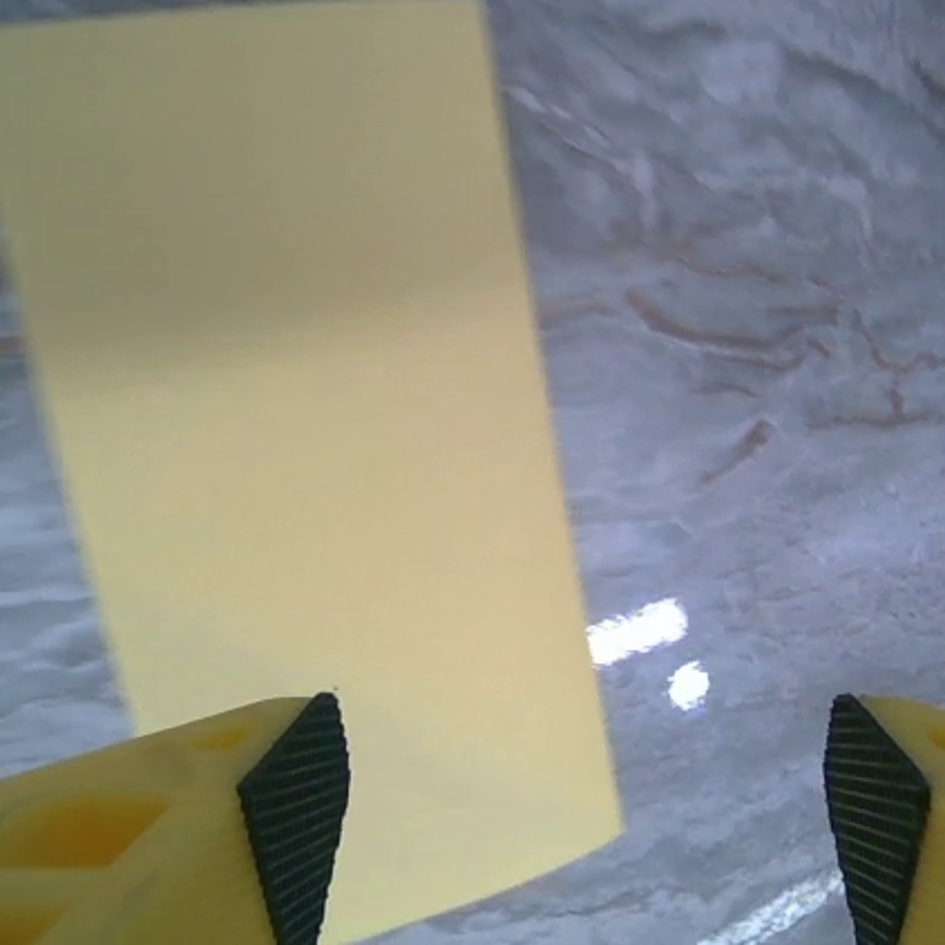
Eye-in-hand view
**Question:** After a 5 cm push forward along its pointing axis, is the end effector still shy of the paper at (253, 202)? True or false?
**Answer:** True

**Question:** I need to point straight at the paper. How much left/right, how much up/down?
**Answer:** 6.5 cm to the left, then 3.6 cm up

